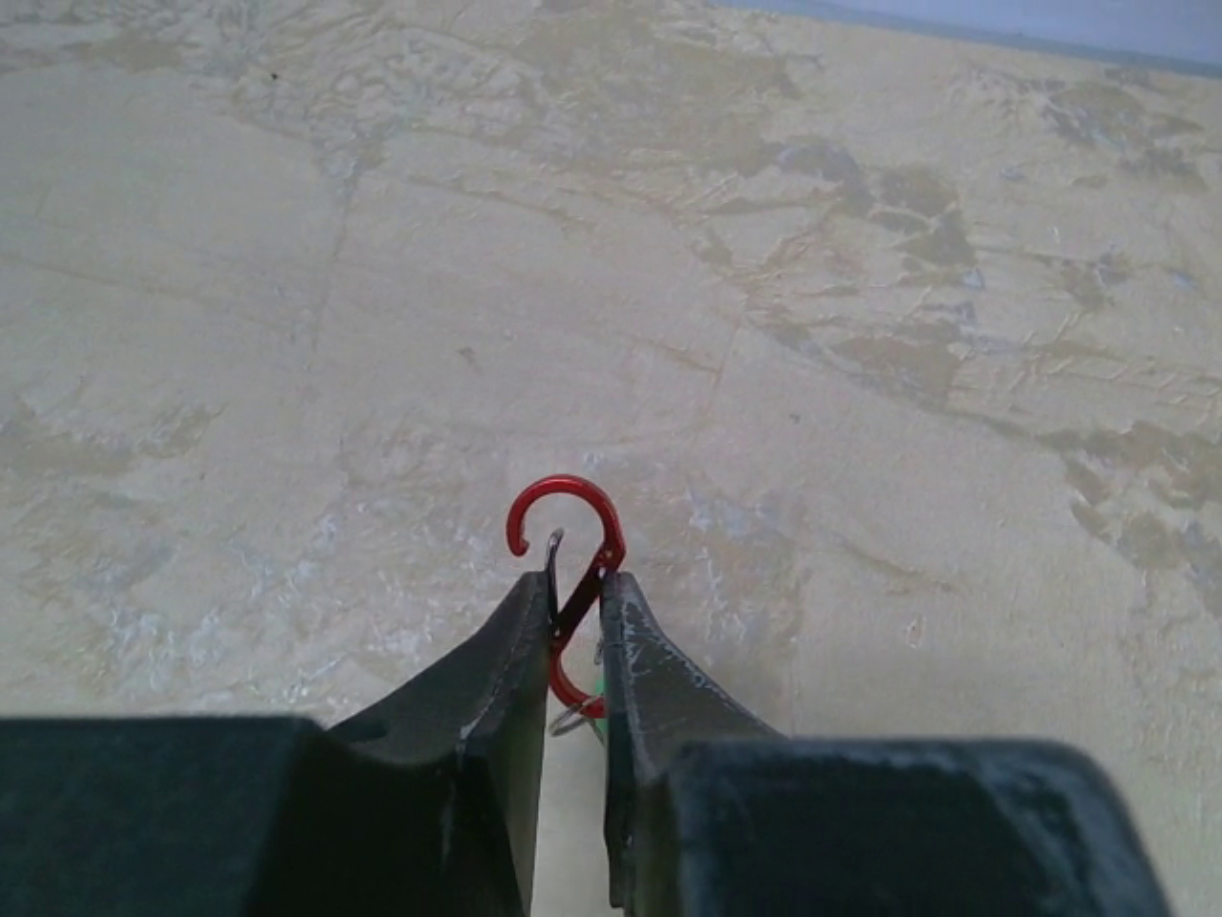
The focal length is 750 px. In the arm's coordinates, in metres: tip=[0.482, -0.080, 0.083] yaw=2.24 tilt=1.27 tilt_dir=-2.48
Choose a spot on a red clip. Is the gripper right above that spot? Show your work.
Red clip: pixel (566, 698)
Going straight down, the gripper lands at: (583, 653)
Gap right in the image ≈ -0.004 m
Gap up in the image ≈ -0.013 m
Image right, in the arm's axes = (cos(yaw), sin(yaw)) = (cos(2.24), sin(2.24)) = (-0.620, 0.784)
Image up, in the arm's axes = (-sin(yaw), cos(yaw)) = (-0.784, -0.620)
Move = gap right × image right + gap up × image up = -0.004 × (-0.620, 0.784) + (-0.013) × (-0.784, -0.620) = (0.013, 0.005) m
Target = tip + move = (0.482, -0.080) + (0.013, 0.005) = (0.495, -0.075) m
Length of the move = √(0.013² + 0.005²) = 0.014 m
Lined up (within 0.02 m)? 0.014 < 0.02, so yes
